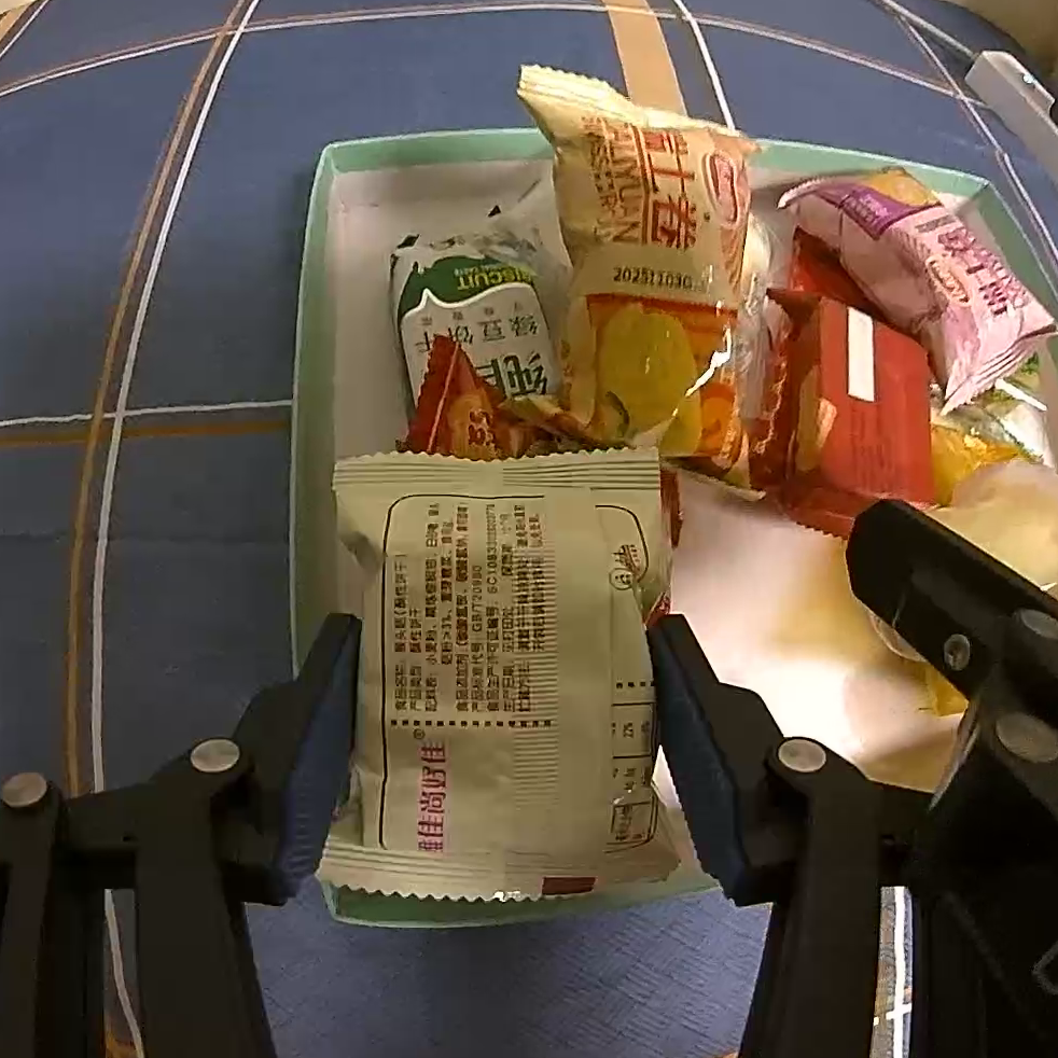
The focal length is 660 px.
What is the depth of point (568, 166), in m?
0.134
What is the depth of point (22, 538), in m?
0.178
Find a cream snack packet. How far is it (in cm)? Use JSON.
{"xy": [505, 745], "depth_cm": 10.1}
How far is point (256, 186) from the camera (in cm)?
23.2
